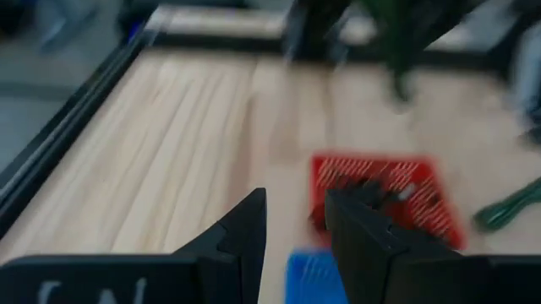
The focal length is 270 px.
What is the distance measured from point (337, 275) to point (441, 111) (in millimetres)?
359

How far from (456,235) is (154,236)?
1.075 ft

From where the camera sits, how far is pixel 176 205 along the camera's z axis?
1.145ft

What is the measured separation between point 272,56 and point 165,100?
0.23m

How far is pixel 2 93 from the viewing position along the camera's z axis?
179.7cm

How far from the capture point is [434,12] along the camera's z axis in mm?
236

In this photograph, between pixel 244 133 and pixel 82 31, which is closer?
pixel 244 133

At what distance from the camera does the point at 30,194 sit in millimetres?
346

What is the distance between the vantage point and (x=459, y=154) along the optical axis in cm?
41.0

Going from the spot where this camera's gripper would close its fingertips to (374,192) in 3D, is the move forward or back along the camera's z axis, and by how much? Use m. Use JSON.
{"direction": "forward", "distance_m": 0.144}

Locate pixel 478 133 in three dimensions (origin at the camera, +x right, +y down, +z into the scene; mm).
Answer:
(336, -36, 441)

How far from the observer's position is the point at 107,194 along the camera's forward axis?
0.36 m

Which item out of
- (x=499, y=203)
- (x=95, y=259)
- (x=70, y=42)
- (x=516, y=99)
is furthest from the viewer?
(x=70, y=42)

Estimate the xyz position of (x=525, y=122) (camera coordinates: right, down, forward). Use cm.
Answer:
(42.7, -5.4, 45.8)

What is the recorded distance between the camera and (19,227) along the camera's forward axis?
1.068 ft

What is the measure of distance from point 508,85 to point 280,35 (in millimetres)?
461

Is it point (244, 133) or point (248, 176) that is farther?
point (244, 133)

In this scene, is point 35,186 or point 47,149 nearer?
point 35,186

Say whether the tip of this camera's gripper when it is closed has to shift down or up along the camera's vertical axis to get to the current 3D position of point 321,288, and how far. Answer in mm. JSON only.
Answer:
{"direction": "down", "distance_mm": 122}

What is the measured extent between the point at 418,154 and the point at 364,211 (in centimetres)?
37.6

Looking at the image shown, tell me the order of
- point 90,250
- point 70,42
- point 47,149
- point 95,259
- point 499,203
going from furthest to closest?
point 70,42 → point 47,149 → point 499,203 → point 90,250 → point 95,259

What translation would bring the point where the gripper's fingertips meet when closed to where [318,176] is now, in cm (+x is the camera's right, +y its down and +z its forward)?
(4.5, 0.8, 22.3)

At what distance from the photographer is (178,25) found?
63.1cm

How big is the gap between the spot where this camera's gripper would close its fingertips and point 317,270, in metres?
0.19

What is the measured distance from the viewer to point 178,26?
2.055 ft

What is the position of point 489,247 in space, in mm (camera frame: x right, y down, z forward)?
(258, 111, 322)

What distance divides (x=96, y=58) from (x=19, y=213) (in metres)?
2.20
